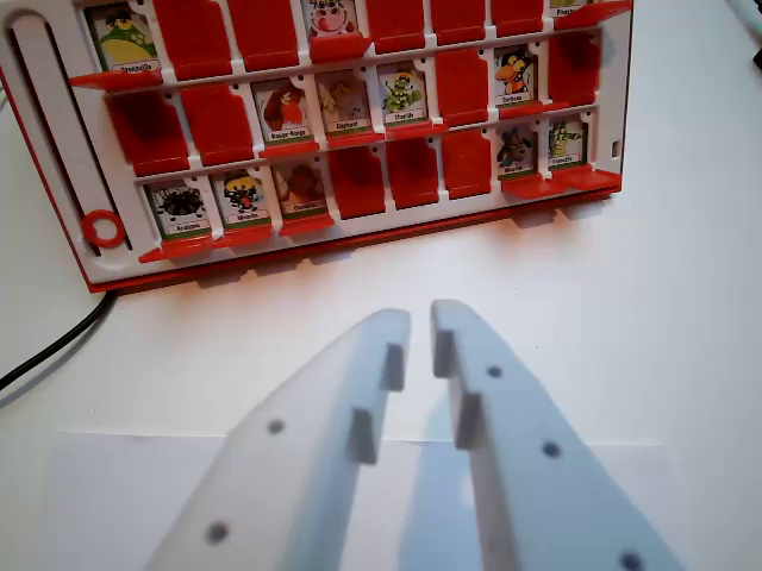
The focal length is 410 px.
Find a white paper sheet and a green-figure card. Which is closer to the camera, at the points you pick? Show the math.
White paper sheet: pixel (95, 500), depth ≈ 18.9 cm
Green-figure card: pixel (405, 93), depth ≈ 21.7 cm
Comparison: 18.9 < 21.7
Answer: white paper sheet
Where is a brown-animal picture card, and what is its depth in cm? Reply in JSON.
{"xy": [286, 113], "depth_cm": 21.2}
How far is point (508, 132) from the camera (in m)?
0.234
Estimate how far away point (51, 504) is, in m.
0.187
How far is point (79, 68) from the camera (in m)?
0.183
